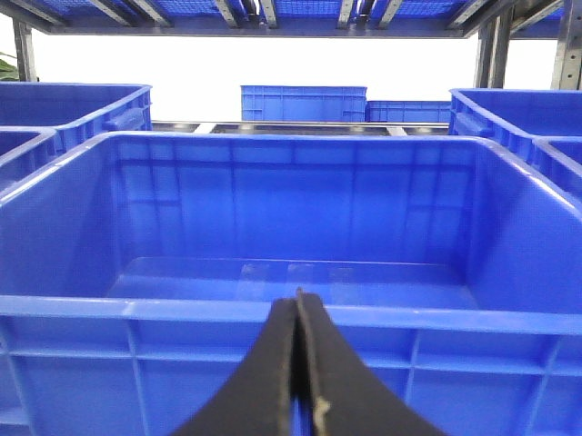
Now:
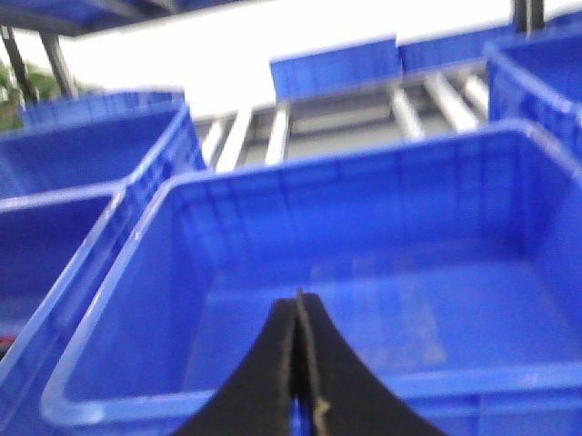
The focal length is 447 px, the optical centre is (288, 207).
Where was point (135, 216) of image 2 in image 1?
hidden
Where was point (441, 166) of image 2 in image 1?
[397, 170]
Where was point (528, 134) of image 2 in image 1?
[487, 145]
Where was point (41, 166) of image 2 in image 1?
out of view
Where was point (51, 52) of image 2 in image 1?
[21, 40]
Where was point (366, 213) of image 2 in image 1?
[314, 209]
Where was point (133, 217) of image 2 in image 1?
hidden
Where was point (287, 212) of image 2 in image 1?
[231, 191]
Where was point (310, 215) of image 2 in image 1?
[255, 200]
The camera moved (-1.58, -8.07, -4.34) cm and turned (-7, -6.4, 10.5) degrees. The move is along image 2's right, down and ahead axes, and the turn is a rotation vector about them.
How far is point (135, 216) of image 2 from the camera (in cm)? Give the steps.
Match in image 1: hidden, so can't triangulate
Estimated depth ≈ 57.7 cm
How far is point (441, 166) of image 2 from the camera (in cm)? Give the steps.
Match in image 1: (397, 170)
Lens distortion: small
With the camera's turn undone = (397, 170) rotated by (7, 6.4, -10.5) degrees = (440, 87)
Parallax in y = 87 − 166 = -79 px
Pixels from centre = 87 − 207 = -120 px
Depth = (focal length × move down − pixels from centre × move ahead) / parallax = (447 × (-8.07) − (-120) × (-4.34)) / (-79) = (-3607.29 − 520.8) / (-79) = -4128.09 / (-79) = 52.3 cm
